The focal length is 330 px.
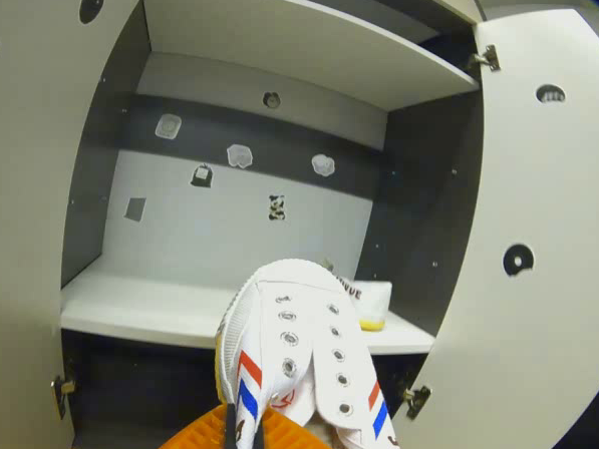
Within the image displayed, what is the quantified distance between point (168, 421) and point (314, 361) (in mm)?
339

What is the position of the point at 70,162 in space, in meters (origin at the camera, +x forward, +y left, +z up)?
(0.225, 0.196, 0.070)

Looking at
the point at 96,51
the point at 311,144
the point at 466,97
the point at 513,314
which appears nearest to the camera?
the point at 96,51

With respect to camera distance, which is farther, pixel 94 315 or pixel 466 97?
pixel 466 97

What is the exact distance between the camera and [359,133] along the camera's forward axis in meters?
0.616

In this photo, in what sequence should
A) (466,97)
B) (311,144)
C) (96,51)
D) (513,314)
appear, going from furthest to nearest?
(311,144) > (466,97) > (513,314) > (96,51)

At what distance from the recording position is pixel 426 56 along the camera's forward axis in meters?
0.373

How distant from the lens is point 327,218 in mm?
625

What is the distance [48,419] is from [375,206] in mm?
649

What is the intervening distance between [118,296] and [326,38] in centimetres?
49.1

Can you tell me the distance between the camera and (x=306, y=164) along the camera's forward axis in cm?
59.1

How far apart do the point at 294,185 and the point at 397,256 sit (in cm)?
23.3

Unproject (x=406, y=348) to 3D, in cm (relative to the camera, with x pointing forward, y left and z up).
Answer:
(36.6, -14.4, -17.2)

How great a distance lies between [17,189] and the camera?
145mm

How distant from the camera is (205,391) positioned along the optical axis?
42.4 cm

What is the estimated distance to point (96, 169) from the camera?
35.9 centimetres

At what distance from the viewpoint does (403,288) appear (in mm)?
495

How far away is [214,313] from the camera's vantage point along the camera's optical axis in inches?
14.17

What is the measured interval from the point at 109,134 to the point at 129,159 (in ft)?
0.357

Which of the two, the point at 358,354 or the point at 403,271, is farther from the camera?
the point at 403,271

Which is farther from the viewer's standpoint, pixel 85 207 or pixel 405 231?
pixel 405 231

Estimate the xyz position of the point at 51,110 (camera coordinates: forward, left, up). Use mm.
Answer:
(165, 169, 102)

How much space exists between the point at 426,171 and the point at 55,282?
53.8 cm
